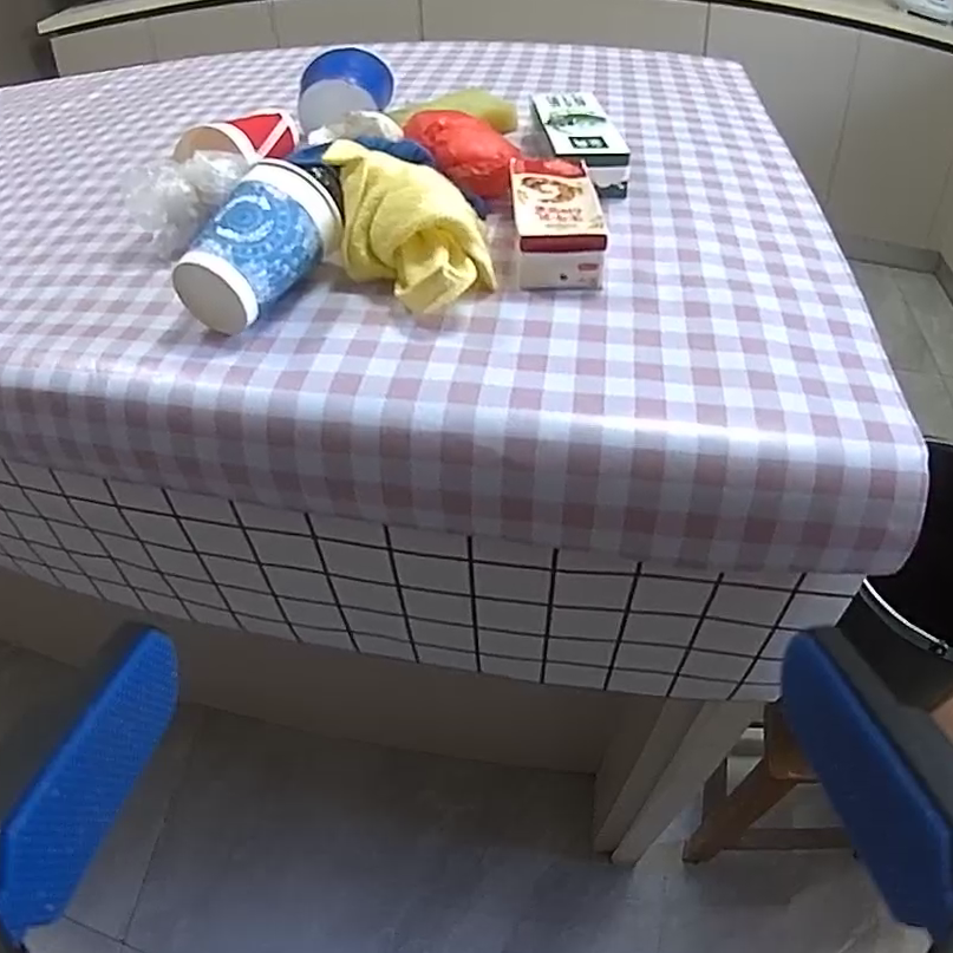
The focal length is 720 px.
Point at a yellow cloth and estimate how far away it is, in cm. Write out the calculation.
Pixel: (410, 228)
Edges: (343, 237), (469, 205)
Size in the image = √((469 − 343)² + (237 − 205)²) = 130 px
Real size ≈ 7.6 cm
Distance from the camera = focal length × real size ÷ size in the image = 720 × 7.6 ÷ 130 = 42.1 cm
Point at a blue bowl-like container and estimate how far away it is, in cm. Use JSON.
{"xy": [351, 63], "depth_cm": 54.0}
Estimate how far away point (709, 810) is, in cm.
91.2
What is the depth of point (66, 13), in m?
1.941
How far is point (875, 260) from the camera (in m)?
2.031
